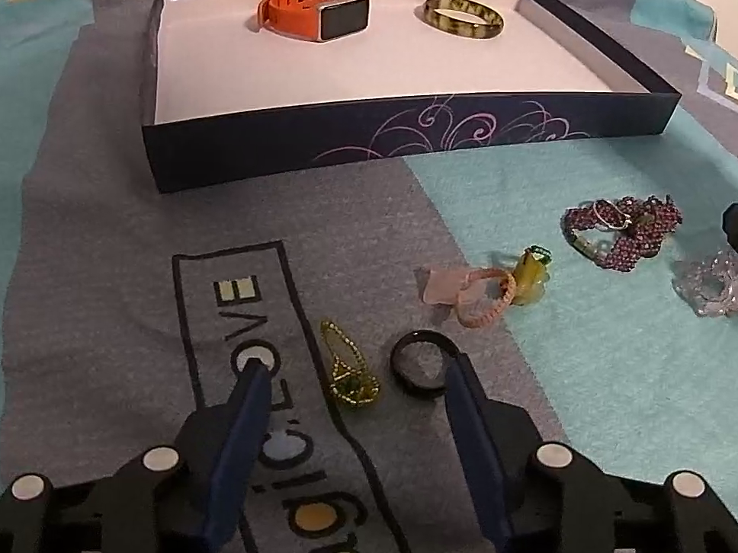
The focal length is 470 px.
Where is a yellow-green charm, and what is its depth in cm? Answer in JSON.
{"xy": [533, 276], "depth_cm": 15.2}
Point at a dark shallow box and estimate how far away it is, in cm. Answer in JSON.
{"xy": [413, 135], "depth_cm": 19.5}
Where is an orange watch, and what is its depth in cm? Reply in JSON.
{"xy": [315, 12], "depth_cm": 24.9}
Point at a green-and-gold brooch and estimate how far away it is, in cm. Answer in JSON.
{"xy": [348, 374], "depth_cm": 13.2}
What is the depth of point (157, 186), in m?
0.17
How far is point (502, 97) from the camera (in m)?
0.19
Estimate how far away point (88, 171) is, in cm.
17.7
